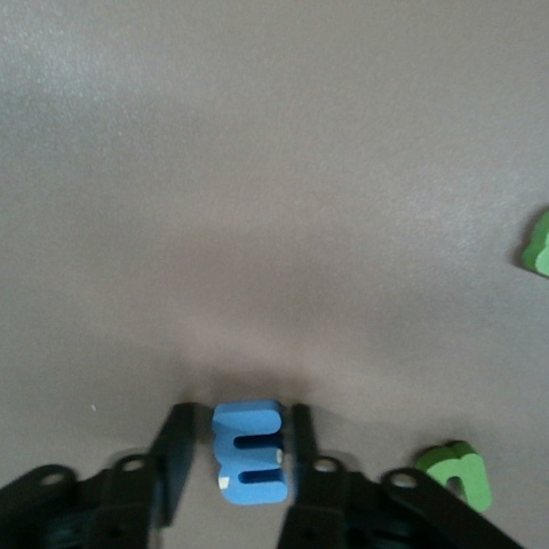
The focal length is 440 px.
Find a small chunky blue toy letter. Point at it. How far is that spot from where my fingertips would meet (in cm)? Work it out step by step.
Where the fingertips would meet: pixel (240, 447), depth ≈ 16.4 cm
Small chunky blue toy letter: pixel (247, 443), depth ≈ 15.4 cm
Forward = object depth - fingertip depth = 15.4 - 16.4 = -1.0 cm
Right of the fingertips ≈ 0.3 cm
Down from the fingertips ≈ -0.5 cm
Distance = sqrt(forward^2 + right^2 + down^2) = sqrt((-1.0)^2 + 0.3^2 + (-0.5)^2) = 1.2 cm
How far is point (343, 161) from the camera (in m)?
0.139
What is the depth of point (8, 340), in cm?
15.1
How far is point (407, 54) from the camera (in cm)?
13.2
